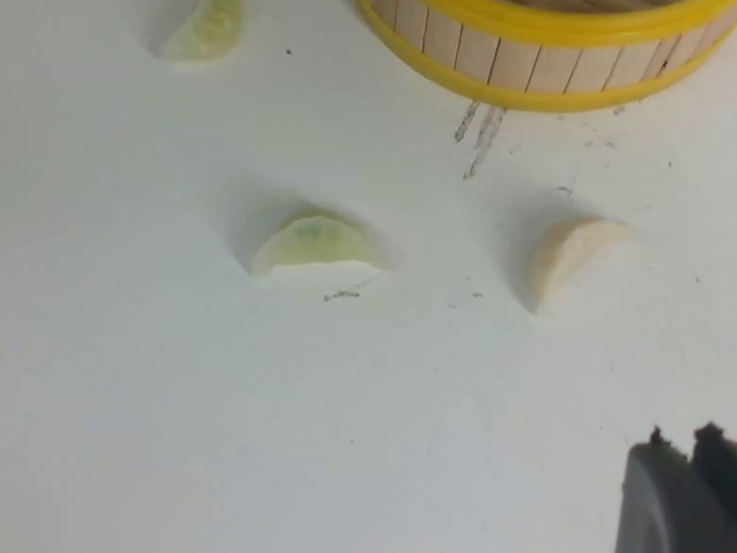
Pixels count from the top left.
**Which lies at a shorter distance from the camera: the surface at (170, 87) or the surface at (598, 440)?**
surface at (598, 440)

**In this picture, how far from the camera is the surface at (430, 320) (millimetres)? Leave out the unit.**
400

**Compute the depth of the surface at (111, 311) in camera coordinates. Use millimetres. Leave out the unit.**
400

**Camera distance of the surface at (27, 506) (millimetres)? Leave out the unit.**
368

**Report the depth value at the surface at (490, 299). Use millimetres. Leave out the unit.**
404

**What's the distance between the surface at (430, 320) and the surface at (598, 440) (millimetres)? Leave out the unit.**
91

